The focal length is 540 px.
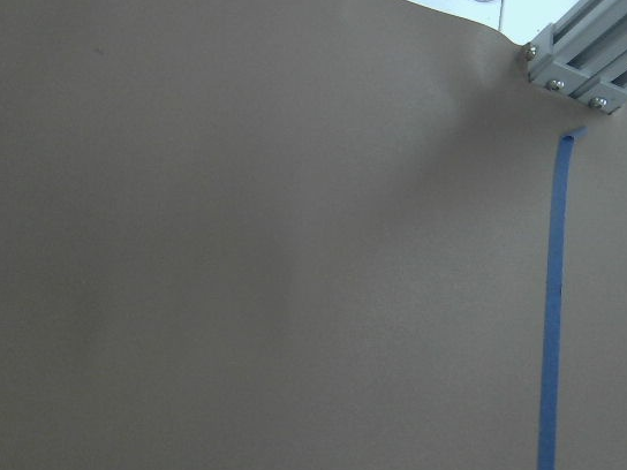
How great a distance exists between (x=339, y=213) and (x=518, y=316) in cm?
11.2

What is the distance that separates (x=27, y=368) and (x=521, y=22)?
20.64 inches

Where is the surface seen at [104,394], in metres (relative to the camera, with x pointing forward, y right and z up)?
(0.225, -0.088, -0.067)

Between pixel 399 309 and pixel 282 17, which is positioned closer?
pixel 399 309

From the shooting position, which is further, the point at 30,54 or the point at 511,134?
the point at 511,134

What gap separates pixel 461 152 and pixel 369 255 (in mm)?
92

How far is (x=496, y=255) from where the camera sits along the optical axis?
30.5 cm

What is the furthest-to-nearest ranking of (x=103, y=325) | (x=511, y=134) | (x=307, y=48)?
(x=511, y=134) > (x=307, y=48) > (x=103, y=325)

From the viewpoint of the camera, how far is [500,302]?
0.971ft

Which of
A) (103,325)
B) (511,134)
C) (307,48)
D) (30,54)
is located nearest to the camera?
(103,325)

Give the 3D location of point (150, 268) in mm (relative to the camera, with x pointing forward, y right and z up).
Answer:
(247, -76, -16)

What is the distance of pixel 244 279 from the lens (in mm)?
258

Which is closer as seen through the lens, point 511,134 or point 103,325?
point 103,325

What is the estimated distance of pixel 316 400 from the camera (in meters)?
0.250

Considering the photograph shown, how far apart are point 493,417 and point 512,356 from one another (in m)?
0.034

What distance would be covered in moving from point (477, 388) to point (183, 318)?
15.1cm

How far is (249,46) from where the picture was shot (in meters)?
0.301

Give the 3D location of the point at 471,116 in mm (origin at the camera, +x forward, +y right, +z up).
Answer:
(332, 97, 73)

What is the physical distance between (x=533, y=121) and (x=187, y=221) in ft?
0.747

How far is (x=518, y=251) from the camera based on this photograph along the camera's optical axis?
310mm

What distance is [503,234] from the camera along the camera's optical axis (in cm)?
31.1

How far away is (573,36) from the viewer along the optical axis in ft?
1.032

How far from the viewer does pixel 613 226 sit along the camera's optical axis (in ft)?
1.104
